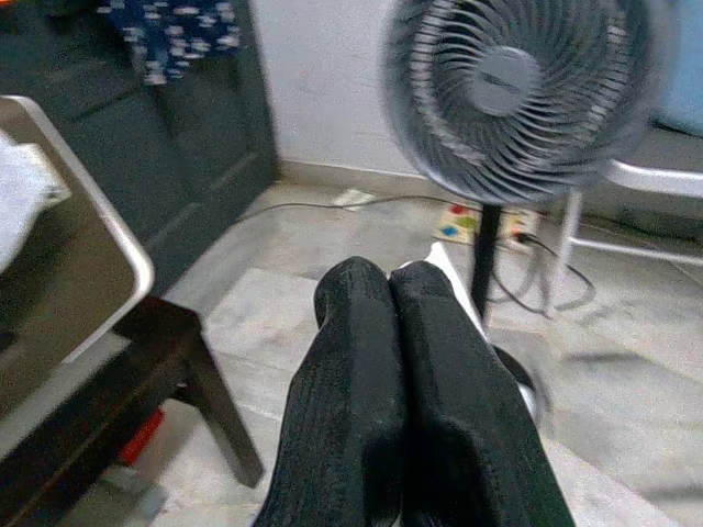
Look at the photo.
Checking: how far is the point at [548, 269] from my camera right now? 45.9 in
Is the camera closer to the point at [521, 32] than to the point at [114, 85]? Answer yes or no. yes
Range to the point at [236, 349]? 41.7 in
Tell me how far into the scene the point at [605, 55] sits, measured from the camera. 14.9 in
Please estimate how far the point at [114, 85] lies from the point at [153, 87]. 4.2 in
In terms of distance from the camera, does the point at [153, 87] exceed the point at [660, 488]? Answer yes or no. yes
